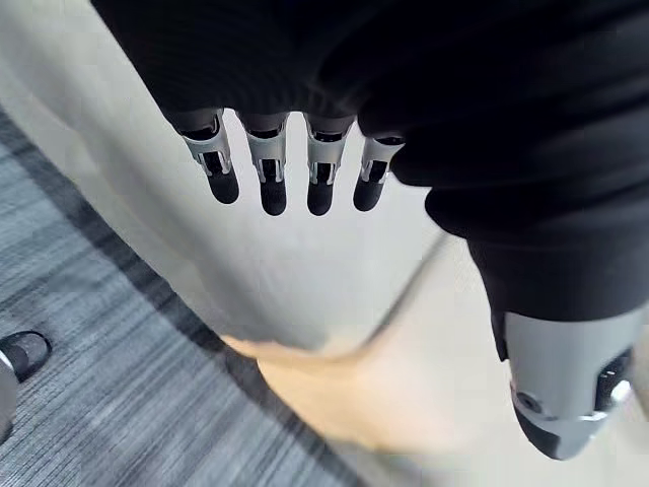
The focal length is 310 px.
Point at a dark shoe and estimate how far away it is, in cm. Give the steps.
Position in the image: (27, 349)
Endpoints: (16, 333), (38, 368)
Span in the image = √((38 − 16)² + (368 − 333)²) = 41 px
Physical span ≈ 6.4 cm
Depth = focal length × physical span / span in the image = 310 × 6.4 / 41 = 48.4 cm
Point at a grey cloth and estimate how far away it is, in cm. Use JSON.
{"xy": [140, 400], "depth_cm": 55.1}
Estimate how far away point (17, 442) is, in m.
0.448
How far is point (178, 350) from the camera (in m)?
0.605
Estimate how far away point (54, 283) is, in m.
0.513
